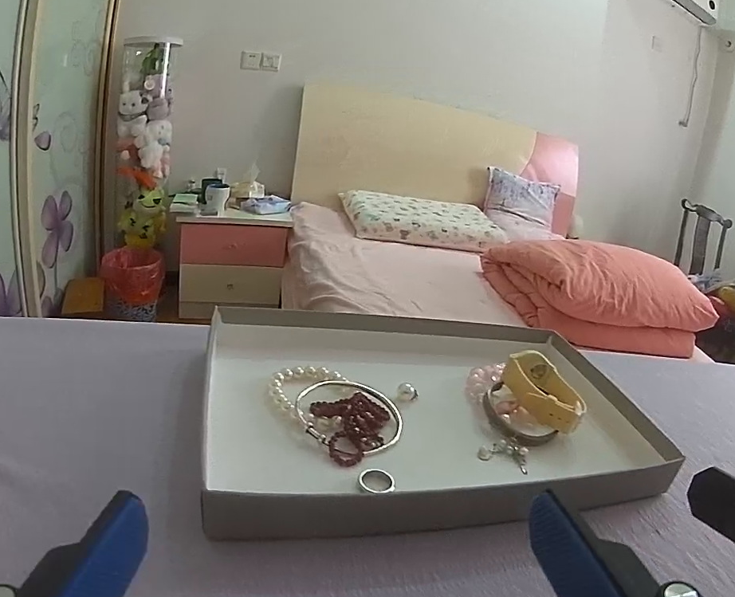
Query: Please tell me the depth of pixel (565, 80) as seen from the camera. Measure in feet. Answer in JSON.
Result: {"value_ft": 7.7}
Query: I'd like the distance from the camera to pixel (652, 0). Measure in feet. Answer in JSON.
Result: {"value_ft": 7.3}
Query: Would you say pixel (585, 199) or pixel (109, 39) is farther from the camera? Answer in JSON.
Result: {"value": "pixel (585, 199)"}
